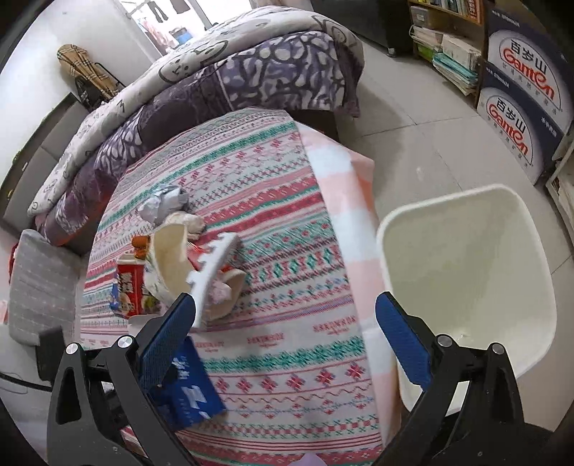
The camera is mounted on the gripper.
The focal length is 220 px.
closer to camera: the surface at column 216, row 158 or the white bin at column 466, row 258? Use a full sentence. Between the surface at column 216, row 158 and the white bin at column 466, row 258, the one more in the foreground is the white bin at column 466, row 258.
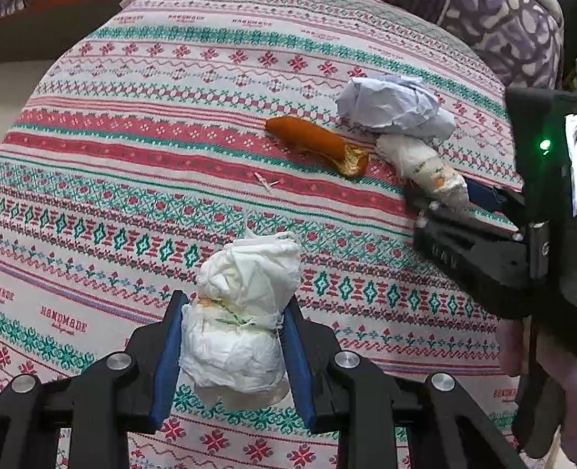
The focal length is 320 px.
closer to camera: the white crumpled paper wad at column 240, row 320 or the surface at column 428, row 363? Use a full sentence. Between the white crumpled paper wad at column 240, row 320 and the surface at column 428, row 363, the one more in the foreground is the white crumpled paper wad at column 240, row 320.
